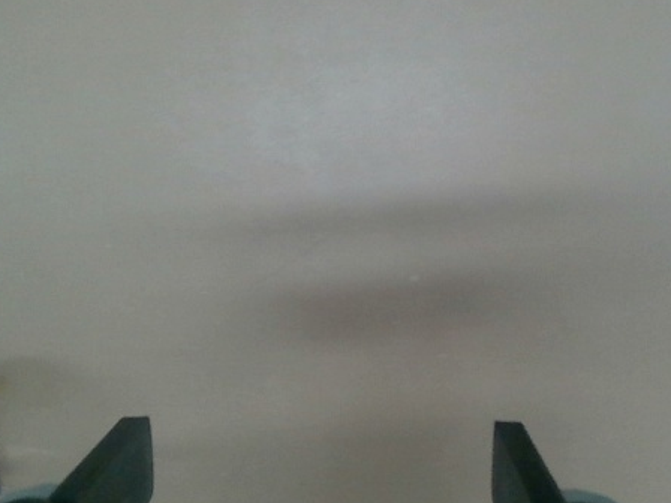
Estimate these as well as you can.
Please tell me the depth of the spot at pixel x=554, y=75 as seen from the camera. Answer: 50.5 cm
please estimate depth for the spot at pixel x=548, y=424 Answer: 56.1 cm
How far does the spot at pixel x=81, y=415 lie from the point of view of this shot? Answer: 58.2 cm
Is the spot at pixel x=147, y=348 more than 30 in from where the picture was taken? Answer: no
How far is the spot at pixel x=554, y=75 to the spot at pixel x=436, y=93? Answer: 10.8 cm
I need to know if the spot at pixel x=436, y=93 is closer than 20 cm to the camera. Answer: no
